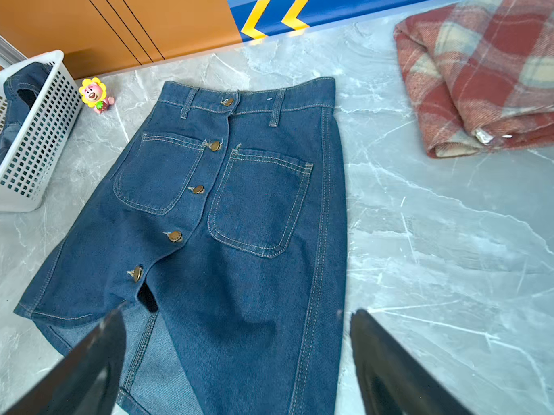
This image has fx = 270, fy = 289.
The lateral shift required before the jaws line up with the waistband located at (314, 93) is 11.7 cm right.
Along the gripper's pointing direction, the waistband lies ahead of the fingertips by 33.2 cm.
